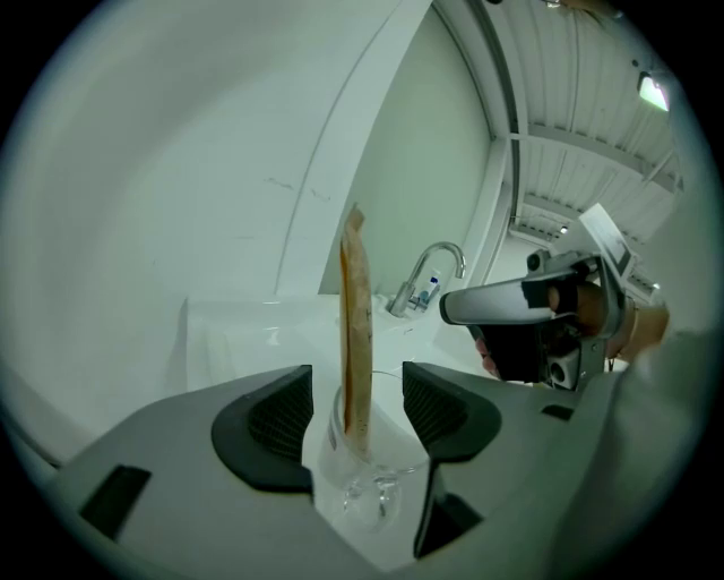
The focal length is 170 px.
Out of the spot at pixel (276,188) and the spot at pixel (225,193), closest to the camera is the spot at pixel (225,193).
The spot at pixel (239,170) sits 180 mm from the camera.
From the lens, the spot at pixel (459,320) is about 113 mm away.
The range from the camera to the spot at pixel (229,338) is 207 mm.
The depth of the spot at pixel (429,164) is 668 mm.
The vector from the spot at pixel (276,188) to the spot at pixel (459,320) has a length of 290 mm.
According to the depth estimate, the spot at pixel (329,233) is 324 mm from the camera.
